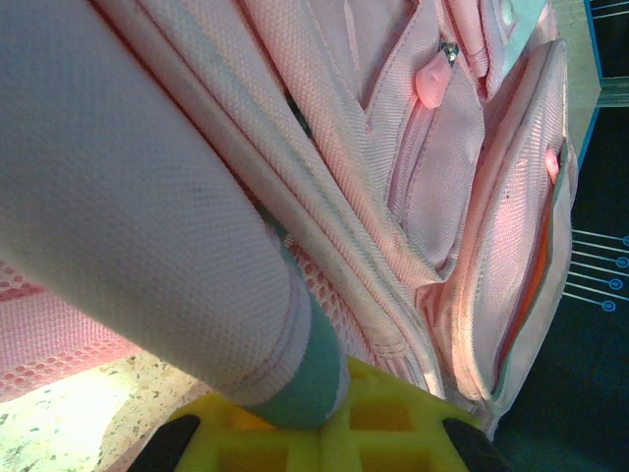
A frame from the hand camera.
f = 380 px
Prompt: Farther one, pixel (x=591, y=210) or pixel (x=374, y=446)?
Response: pixel (x=591, y=210)

Prompt: Give me the direct distance from pixel (x=584, y=104) to pixel (x=591, y=210). Roughly is fine.
Response: 185 mm

Prompt: Pixel (x=584, y=104) is how far from the camera? Roughly is fine.
Response: 588 mm

